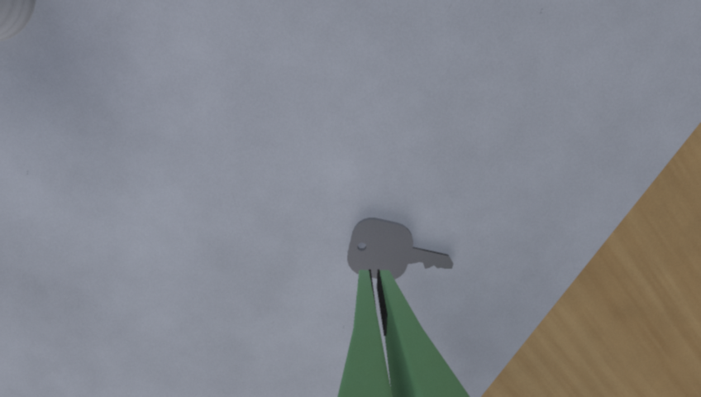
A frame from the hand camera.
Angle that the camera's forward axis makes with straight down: 16°
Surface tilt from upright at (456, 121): 90°
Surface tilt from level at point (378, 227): 0°
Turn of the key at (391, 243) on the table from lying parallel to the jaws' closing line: 12°
